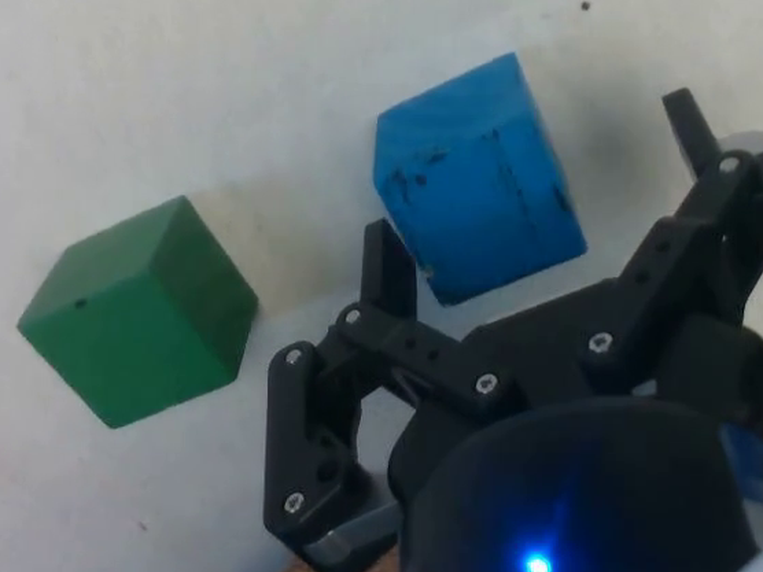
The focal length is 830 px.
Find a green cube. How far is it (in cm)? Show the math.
Location: (142, 314)
Endpoints: (62, 376), (228, 259)
Size in pixels = sqrt((228 - 62)^2 + (376 - 259)^2) = 203 px
Real size ≈ 6.7 cm
Distance from the camera = focal length * real size / size in pixels = 830 * 6.7 / 203 = 27.4 cm
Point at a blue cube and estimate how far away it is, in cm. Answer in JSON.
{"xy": [471, 184], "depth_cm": 23.7}
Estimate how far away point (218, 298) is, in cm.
28.7
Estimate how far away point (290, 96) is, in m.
0.28
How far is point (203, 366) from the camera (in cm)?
27.1
